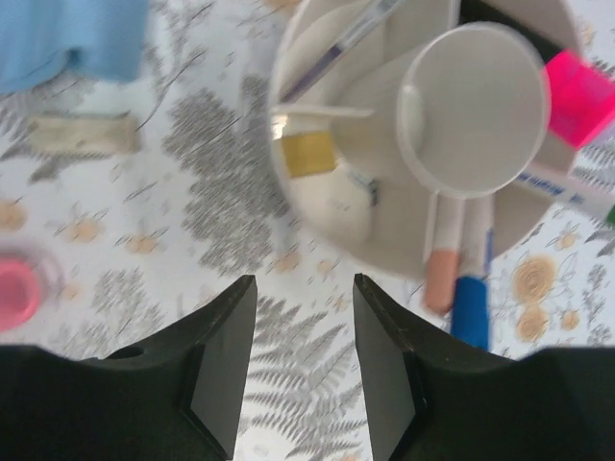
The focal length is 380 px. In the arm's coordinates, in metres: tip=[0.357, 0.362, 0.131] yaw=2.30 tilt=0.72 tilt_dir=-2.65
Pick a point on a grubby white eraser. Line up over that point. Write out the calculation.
Grubby white eraser: at (54, 133)
Spot straight below the gripper: (272, 234)
Error right in the picture ~ -0.125 m
Error up in the picture ~ 0.063 m
Picture right, in the arm's axes = (cos(yaw), sin(yaw)) = (cos(2.30), sin(2.30)) = (-0.666, 0.746)
Picture up, in the arm's axes = (-sin(yaw), cos(yaw)) = (-0.746, -0.666)
Move = error right * picture right + error up * picture up = -0.125 * (-0.666, 0.746) + 0.063 * (-0.746, -0.666) = (0.036, -0.135) m
Goal = tip + move = (0.357, 0.362) + (0.036, -0.135) = (0.393, 0.227) m
Distance to move = sqrt(0.036**2 + (-0.135)**2) = 0.140 m
Lined up already (within 0.02 m)? 0.140 >= 0.02, so no
